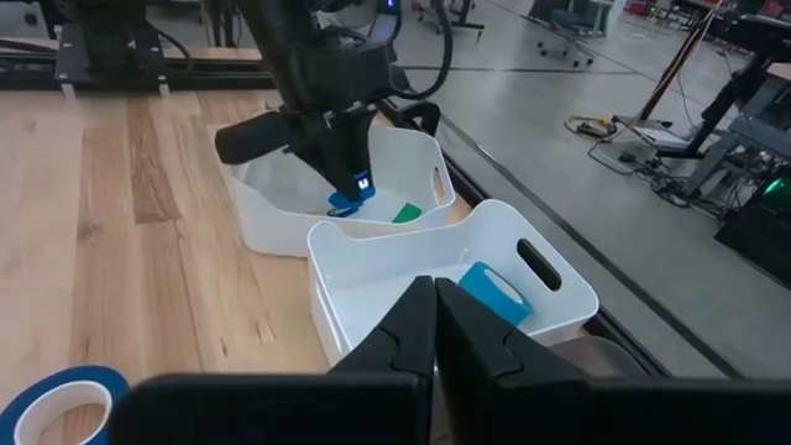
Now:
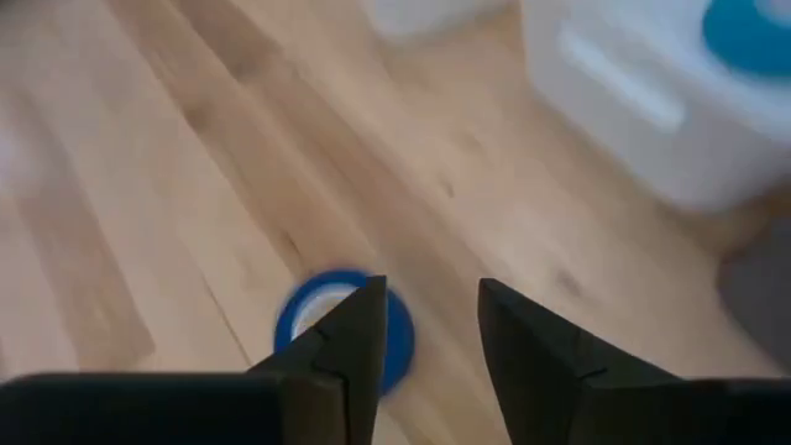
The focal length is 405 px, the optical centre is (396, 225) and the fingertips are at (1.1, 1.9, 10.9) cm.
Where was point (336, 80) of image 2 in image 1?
[202, 259]
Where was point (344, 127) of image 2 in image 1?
[185, 286]
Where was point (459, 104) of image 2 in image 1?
[266, 303]
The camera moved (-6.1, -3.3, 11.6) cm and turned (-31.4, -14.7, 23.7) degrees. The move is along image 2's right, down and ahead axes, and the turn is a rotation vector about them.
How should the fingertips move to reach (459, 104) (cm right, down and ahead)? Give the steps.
Same point in image 1: (266, 303)
Lens distortion: small
With the camera's turn undone = (266, 303) rotated by (31.4, 14.7, -23.7) degrees = (367, 105)
Disparity in x = 367 − 459 = -92 px
Pixels from centre = 367 − 396 = -29 px
Depth = (focal length × move right − pixels from centre × move ahead) / disparity = (405 × (-6.1) − (-29) × 11.6) / (-92) = (-2470.5 − (-336.4)) / (-92) = -2134.1 / (-92) = 23.2 cm
Right of the camera = (x − centre x) × depth / focal length = (459 − 396) × 23.2 / 405 = 3.6 cm
Down from the camera = (y − centre y) × depth / focal length = (104 − 225) × 23.2 / 405 = -6.9 cm
From the fingertips = (right, down, depth) − fingertips = (3.6, -6.9, 23.2) − (1.1, 1.9, 10.9) = (2.5, -8.8, 12.3) cm
Is that point where the fingertips would close? no
